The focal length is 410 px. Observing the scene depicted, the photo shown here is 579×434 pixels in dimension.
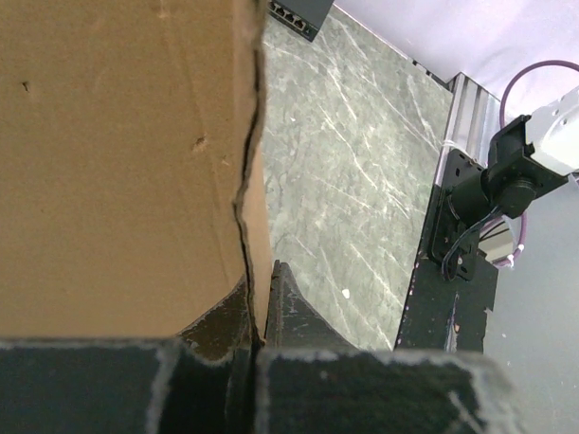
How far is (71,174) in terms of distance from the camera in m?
0.139

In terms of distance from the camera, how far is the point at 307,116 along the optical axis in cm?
51.5

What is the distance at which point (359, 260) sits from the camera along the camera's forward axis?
0.459m

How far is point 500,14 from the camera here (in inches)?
24.38

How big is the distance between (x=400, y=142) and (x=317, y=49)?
0.572ft

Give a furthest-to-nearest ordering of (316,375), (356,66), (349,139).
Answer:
(356,66), (349,139), (316,375)

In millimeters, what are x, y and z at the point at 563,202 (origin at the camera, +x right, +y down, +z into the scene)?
(464, -25, 686)

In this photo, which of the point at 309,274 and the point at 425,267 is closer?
the point at 309,274

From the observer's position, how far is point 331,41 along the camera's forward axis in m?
0.596

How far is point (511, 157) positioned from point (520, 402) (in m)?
0.286

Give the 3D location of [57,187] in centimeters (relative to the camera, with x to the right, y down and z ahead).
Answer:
(-8.2, -1.1, 14.4)

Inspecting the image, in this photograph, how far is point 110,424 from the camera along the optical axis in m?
0.030

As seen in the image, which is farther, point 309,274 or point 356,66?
point 356,66

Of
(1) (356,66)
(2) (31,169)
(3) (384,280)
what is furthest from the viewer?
(1) (356,66)

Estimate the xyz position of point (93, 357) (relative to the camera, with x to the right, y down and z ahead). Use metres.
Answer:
(-0.016, 0.011, 0.033)

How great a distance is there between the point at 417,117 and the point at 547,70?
250 millimetres

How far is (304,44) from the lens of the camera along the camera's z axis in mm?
569

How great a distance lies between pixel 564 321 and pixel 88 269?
24.51 inches

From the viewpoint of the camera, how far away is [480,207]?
0.505 meters

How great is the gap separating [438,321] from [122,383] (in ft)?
1.601

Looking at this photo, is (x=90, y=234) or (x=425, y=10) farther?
(x=425, y=10)

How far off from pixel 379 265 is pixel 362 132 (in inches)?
7.31

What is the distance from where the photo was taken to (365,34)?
0.641 m
